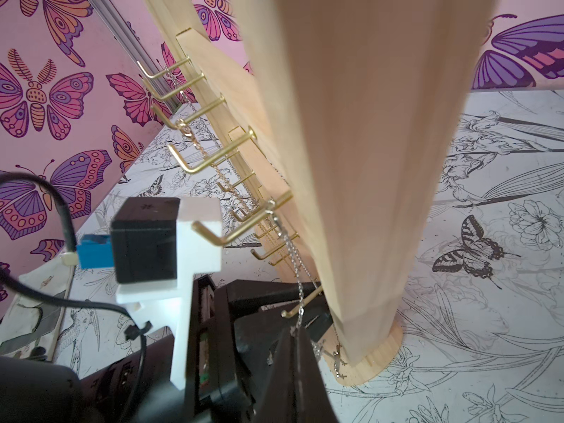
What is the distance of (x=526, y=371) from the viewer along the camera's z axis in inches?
8.50

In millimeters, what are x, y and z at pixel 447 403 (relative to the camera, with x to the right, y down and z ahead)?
(160, 171, 223)

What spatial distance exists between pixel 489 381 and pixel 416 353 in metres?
0.063

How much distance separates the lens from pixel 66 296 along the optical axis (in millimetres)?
468

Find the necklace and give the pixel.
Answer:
[292,253]

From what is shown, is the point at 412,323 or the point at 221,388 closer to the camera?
the point at 221,388

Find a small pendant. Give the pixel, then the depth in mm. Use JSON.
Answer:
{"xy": [337, 360], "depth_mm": 260}

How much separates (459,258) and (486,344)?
87 millimetres

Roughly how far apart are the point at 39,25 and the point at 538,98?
3.195 ft

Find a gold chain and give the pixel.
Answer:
(218, 173)

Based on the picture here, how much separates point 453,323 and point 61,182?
830 mm

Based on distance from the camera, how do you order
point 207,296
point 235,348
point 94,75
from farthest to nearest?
1. point 94,75
2. point 207,296
3. point 235,348

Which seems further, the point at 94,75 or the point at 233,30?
the point at 94,75

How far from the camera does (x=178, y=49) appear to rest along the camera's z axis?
0.645ft

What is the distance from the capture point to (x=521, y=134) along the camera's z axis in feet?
1.103

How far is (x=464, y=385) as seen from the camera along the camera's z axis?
0.226 meters

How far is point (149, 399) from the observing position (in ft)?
0.458

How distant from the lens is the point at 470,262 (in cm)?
27.6

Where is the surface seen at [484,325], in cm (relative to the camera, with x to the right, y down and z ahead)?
(21.5, 11.2, 24.3)

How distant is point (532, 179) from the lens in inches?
11.80
